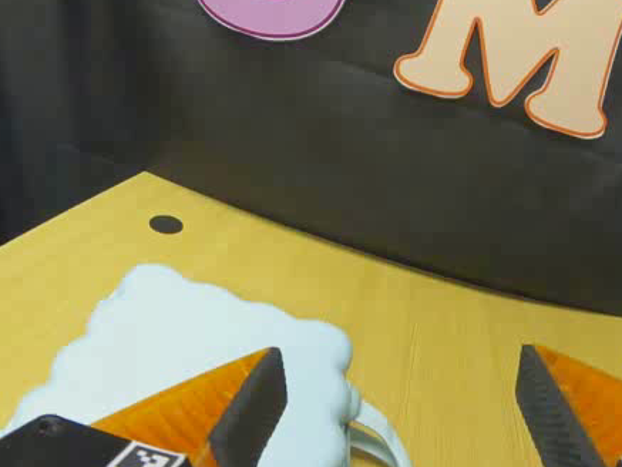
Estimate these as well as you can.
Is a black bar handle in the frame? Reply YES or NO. NO.
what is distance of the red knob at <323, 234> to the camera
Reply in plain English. No red knob in view, so I can't say.
Locate a yellow wooden table with one point. <439, 352>
